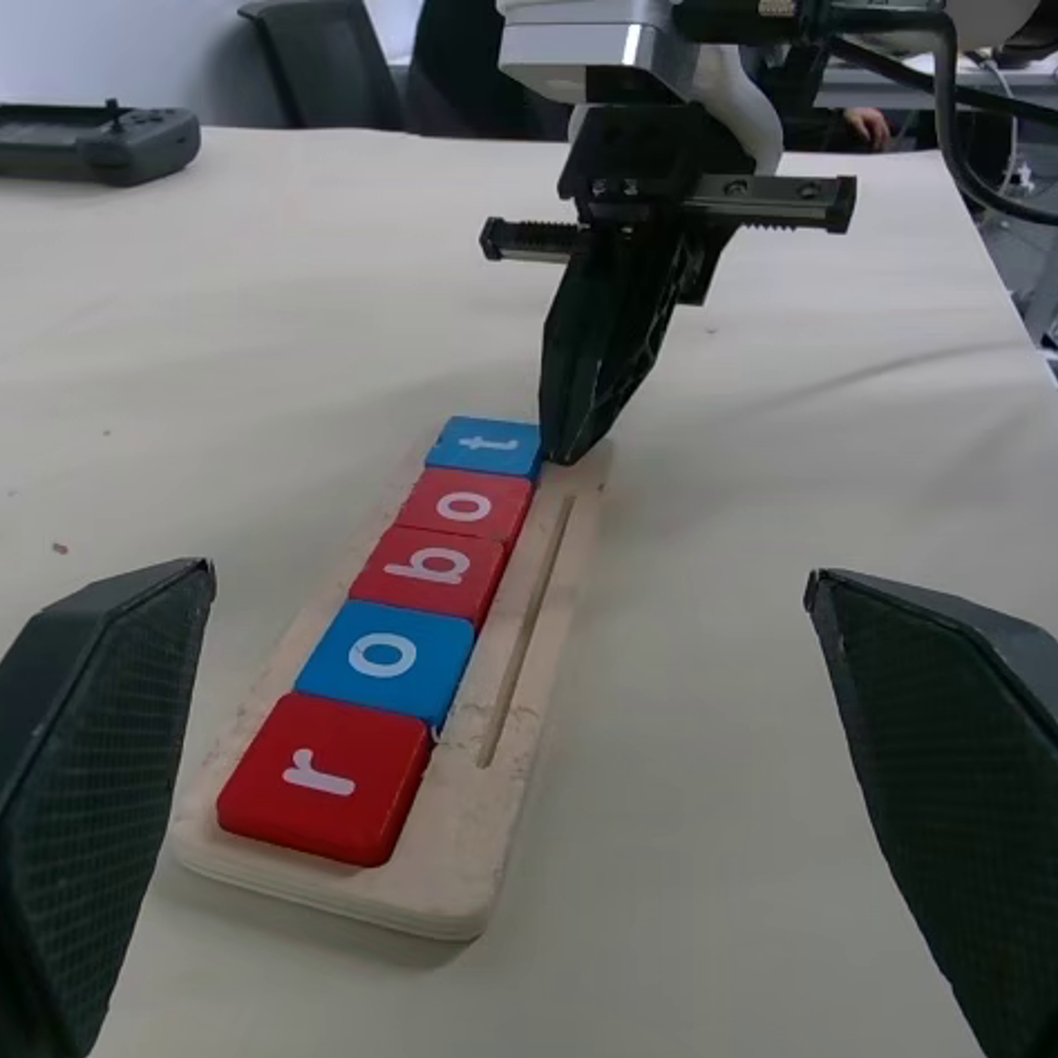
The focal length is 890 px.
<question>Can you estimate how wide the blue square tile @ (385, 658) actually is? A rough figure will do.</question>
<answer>about 3 cm</answer>
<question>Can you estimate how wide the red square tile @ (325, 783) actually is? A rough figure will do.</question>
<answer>about 3 cm</answer>
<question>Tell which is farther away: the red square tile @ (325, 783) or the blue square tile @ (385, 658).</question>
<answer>the blue square tile</answer>
